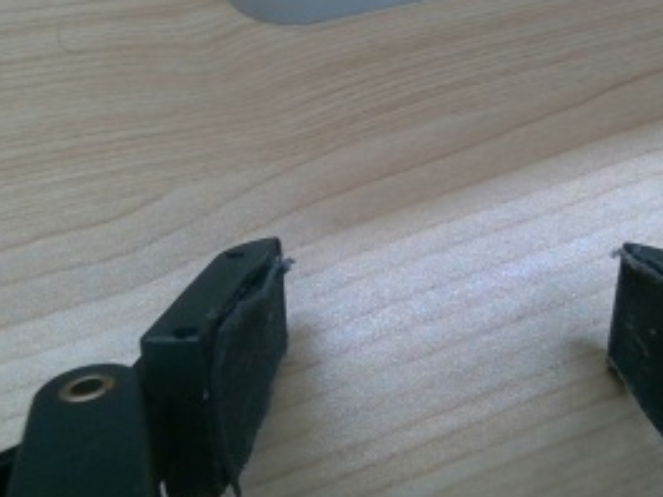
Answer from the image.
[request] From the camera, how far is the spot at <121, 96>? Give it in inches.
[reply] Roughly 5.8 inches from the viewpoint.
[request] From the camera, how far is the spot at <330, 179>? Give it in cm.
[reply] Maybe 12.9 centimetres.
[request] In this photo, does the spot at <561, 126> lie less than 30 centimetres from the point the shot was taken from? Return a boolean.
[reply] true
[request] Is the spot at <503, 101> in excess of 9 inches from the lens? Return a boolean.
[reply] false
